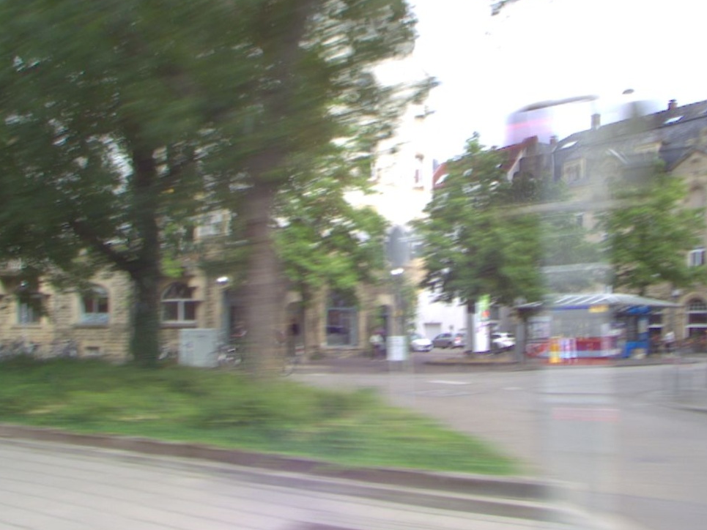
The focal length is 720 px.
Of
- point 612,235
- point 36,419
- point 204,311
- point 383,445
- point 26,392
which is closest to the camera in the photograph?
point 383,445

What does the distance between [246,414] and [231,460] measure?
0.63 metres

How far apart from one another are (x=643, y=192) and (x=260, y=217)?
5896 mm

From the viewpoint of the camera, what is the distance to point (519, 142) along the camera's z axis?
4.13m

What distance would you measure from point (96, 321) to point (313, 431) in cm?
3277

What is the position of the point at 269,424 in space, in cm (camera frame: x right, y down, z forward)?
(-89, 163, 753)

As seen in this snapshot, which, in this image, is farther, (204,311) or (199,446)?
(204,311)

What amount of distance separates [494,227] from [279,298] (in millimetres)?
22214

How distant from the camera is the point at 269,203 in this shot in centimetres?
917

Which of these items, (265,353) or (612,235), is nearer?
(265,353)

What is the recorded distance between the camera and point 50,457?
816 cm

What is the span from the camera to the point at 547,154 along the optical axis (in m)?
4.18

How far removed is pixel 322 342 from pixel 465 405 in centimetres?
2180

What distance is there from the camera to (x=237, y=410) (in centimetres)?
788

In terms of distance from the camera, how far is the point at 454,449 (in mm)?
6487

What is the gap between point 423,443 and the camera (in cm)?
680

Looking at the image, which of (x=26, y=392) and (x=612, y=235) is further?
(x=612, y=235)

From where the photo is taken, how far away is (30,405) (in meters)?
9.69

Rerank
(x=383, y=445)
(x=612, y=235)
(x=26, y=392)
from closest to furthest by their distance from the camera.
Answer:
1. (x=383, y=445)
2. (x=26, y=392)
3. (x=612, y=235)

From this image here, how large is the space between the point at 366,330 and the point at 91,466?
3005 centimetres

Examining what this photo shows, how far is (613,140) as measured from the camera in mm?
3795

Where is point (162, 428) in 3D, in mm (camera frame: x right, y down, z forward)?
(-2211, 1827, 8306)

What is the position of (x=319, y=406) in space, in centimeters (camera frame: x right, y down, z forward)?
(-40, 163, 854)
